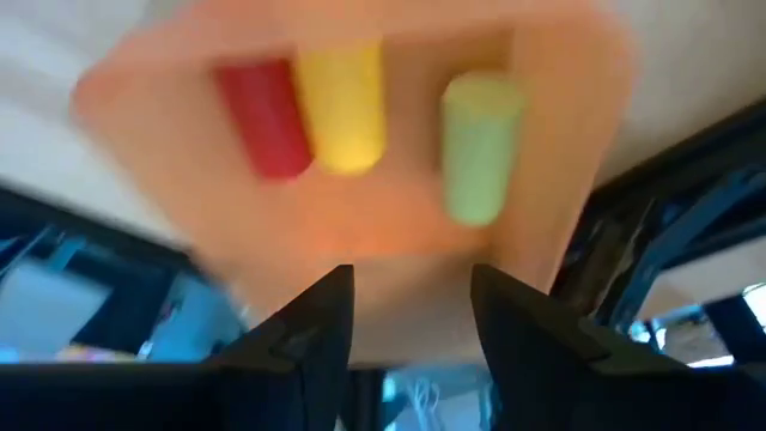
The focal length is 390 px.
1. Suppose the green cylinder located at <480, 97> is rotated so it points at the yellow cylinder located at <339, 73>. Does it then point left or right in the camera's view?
left
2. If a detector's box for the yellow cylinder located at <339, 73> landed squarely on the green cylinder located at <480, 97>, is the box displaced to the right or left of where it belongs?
right
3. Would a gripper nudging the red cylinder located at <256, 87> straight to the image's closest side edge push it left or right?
left
